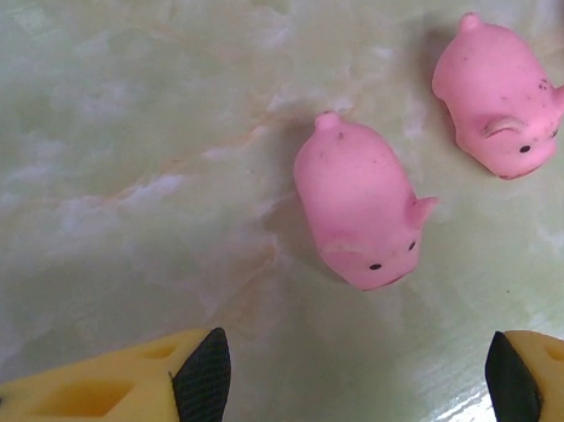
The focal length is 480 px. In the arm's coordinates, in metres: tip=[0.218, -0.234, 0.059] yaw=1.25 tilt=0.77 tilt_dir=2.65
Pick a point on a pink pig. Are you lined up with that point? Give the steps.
Pink pig: pixel (367, 217)
Going straight down, the gripper lands at: (335, 313)
Offset right in the picture ≈ 0.005 m
Offset up in the picture ≈ 0.025 m
Picture right, in the arm's axes = (cos(yaw), sin(yaw)) = (cos(1.25), sin(1.25)) = (0.315, 0.949)
Picture up, in the arm's axes = (-sin(yaw), cos(yaw)) = (-0.949, 0.315)
Move = offset right × picture right + offset up × picture up = 0.005 × (0.315, 0.949) + 0.025 × (-0.949, 0.315) = (-0.022, 0.013) m
New position = tip + move = (0.218, -0.234) + (-0.022, 0.013) = (0.196, -0.221) m
Distance to move = √((-0.022)² + 0.013²) = 0.026 m
Lined up (within 0.02 m)? 0.026 ≥ 0.02, so no
